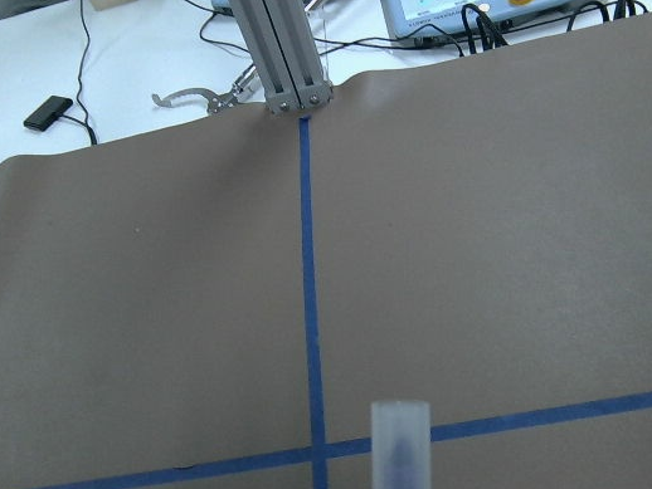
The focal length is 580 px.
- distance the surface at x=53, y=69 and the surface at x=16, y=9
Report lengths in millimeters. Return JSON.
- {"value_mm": 333}
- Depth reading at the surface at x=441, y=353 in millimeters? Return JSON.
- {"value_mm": 407}
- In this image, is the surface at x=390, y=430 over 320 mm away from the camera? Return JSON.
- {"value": false}
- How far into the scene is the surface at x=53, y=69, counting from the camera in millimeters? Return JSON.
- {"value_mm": 1064}
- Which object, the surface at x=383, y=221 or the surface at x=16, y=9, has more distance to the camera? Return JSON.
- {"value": "surface at x=16, y=9"}
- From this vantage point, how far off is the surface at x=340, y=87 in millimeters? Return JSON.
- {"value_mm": 634}
